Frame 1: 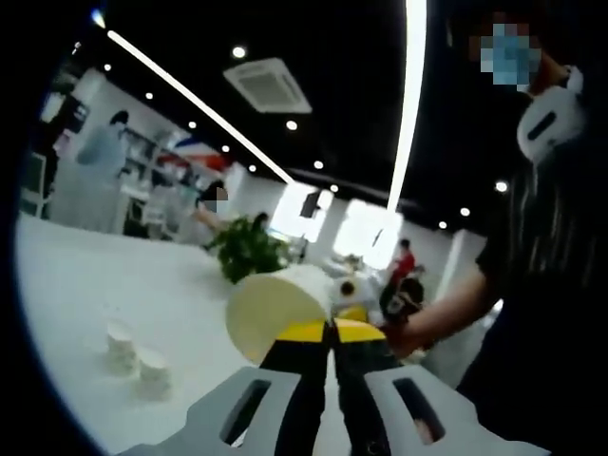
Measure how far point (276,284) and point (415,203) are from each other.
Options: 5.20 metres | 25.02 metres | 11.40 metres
5.20 metres

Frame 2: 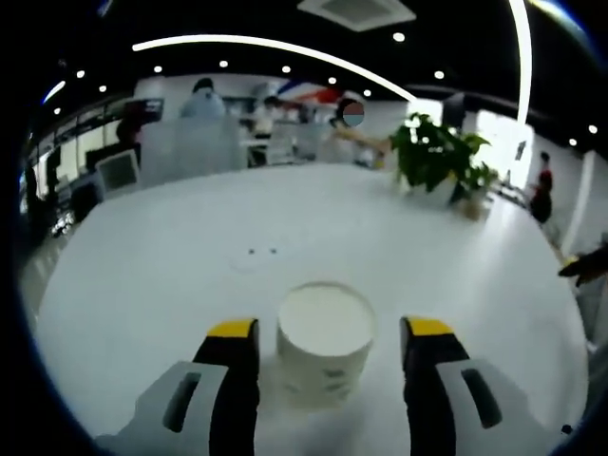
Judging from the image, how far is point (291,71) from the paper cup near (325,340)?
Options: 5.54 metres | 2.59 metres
5.54 metres

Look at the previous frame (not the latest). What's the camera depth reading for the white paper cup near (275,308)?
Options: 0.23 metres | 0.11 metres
0.11 metres

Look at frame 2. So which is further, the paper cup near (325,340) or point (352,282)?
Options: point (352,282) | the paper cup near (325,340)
point (352,282)

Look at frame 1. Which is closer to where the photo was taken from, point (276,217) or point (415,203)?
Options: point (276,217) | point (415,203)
point (415,203)

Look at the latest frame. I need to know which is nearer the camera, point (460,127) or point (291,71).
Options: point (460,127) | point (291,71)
point (460,127)

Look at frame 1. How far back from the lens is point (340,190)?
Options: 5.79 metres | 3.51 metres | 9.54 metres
5.79 metres

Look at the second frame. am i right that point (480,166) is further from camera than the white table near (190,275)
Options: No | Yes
Yes

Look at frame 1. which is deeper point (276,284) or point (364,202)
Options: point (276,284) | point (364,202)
point (364,202)

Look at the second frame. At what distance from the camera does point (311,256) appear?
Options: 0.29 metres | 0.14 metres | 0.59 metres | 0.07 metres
0.29 metres

